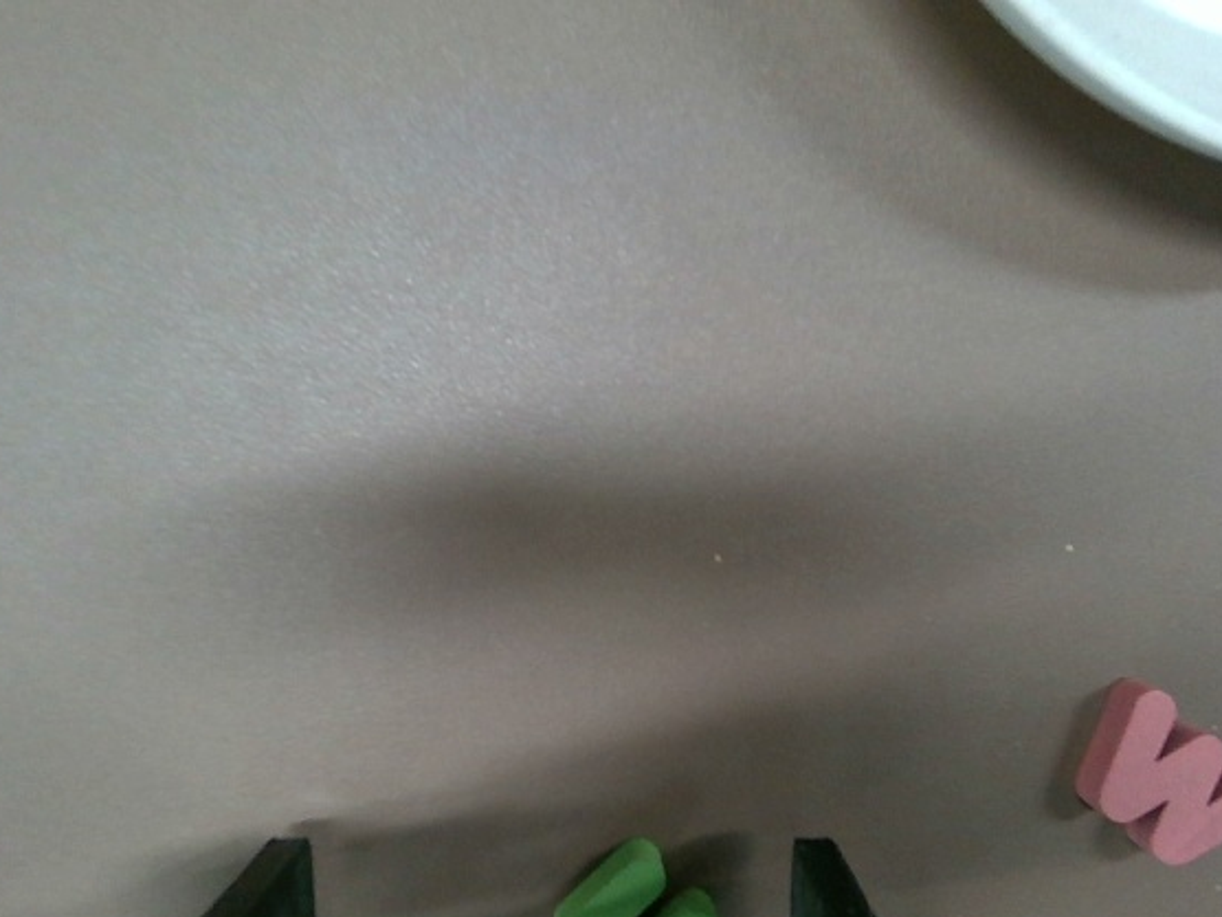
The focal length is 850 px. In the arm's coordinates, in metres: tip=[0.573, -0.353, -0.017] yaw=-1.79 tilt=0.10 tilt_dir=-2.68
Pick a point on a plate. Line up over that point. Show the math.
Plate: pixel (1203, 71)
Where the gripper would land: (553, 859)
Error right in the image ≈ 0.105 m
Error up in the image ≈ 0.136 m
Image right, in the arm's axes = (cos(yaw), sin(yaw)) = (cos(-1.79), sin(-1.79)) = (-0.217, -0.976)
Image up, in the arm's axes = (-sin(yaw), cos(yaw)) = (0.976, -0.217)
Move = error right × image right + error up × image up = 0.105 × (-0.217, -0.976) + 0.136 × (0.976, -0.217) = (0.110, -0.132) m
Target = tip + move = (0.573, -0.353) + (0.110, -0.132) = (0.683, -0.485) m
Length of the move = √(0.110² + (-0.132)²) = 0.172 m
Lined up before moving (within 0.02 m)? 0.172 ≥ 0.02, so no
